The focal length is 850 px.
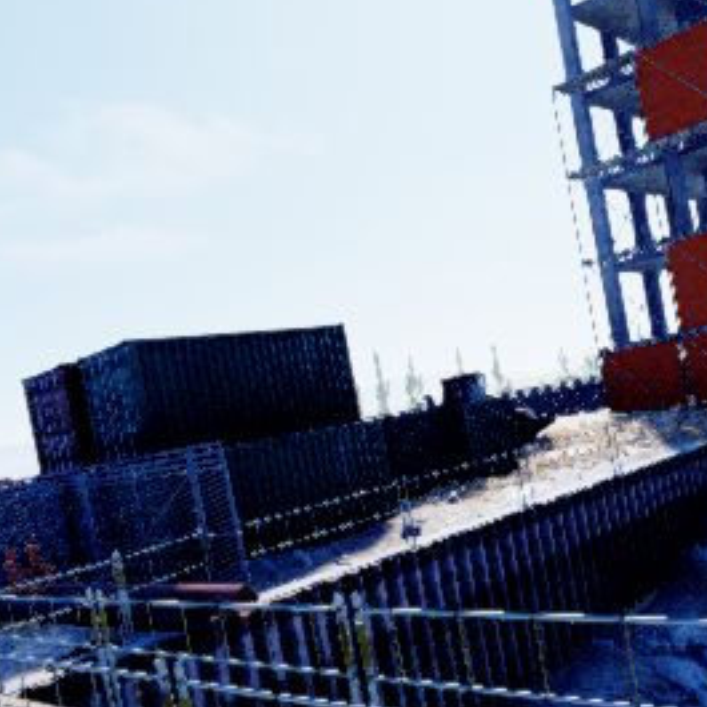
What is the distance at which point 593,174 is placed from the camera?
39.1 meters

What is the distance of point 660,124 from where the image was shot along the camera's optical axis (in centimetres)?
3521

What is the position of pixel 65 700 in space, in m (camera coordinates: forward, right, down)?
(11.47, -3.78, 4.67)

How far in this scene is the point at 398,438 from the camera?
24438mm

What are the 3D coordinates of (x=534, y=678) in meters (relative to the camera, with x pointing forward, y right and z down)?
(17.75, 4.02, 7.15)

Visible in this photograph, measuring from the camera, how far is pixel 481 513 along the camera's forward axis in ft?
65.1

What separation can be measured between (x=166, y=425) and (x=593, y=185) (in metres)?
27.5

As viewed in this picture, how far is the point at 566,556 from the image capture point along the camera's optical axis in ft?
63.3

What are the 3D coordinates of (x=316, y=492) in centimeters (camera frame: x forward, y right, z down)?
(1951, -75, 325)

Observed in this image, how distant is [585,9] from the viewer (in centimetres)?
4030

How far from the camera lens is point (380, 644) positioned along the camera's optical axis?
15.2 m

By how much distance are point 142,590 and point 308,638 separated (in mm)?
3043

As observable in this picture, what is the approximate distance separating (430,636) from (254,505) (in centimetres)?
486

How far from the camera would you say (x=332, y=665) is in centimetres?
1433

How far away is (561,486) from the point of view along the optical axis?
863 inches
